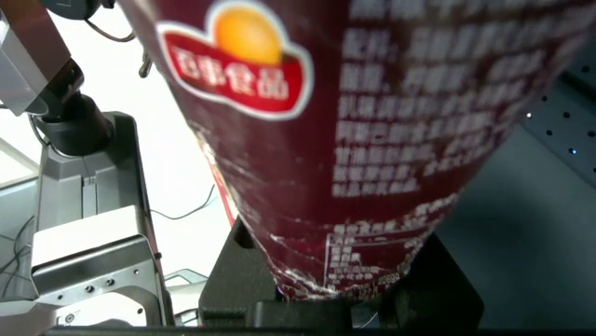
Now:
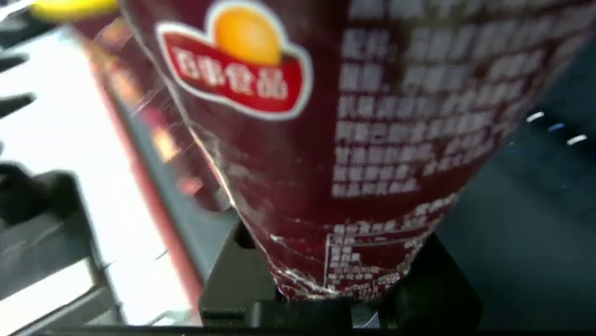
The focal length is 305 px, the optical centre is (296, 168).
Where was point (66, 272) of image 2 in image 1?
[117, 212]
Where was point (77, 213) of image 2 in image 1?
[133, 157]
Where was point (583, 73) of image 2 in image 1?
out of view
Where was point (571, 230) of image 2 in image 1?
out of view
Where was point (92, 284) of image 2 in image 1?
[140, 229]
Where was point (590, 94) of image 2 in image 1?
out of view
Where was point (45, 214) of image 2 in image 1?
[104, 152]
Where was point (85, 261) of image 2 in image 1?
[135, 206]
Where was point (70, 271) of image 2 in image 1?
[121, 212]
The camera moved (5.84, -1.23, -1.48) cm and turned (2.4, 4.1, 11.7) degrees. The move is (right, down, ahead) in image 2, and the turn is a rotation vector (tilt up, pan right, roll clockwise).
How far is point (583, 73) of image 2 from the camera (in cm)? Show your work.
Same point in image 1: out of view, so can't triangulate
Estimated depth: about 25.9 cm
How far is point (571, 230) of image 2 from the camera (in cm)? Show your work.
Same point in image 1: out of view, so can't triangulate
Estimated depth: about 25.1 cm
